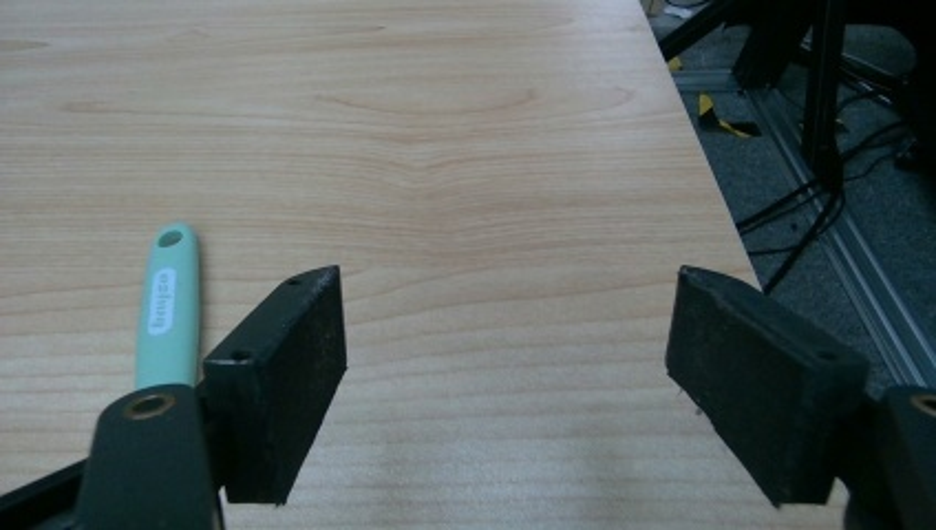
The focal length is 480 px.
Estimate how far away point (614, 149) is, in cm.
18.8
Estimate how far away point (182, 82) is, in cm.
22.5
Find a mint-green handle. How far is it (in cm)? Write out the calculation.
Position in the image: (166, 332)
Edge pixels: (141, 304), (198, 307)
Apparent size = √((198 - 141)² + (307 - 304)²) = 57 px
True size ≈ 1.7 cm
Distance = focal length × true size / apparent size = 480 × 1.7 / 57 = 14.3 cm
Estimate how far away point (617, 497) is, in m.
0.117
